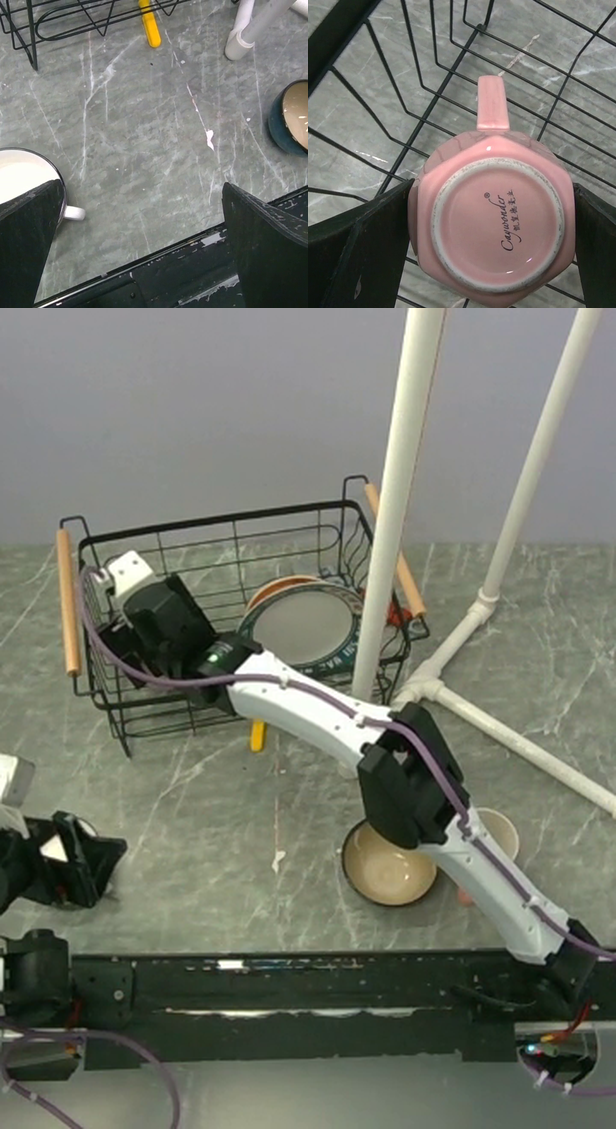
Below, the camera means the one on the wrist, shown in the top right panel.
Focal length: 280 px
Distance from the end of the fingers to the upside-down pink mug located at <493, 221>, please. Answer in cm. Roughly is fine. 5
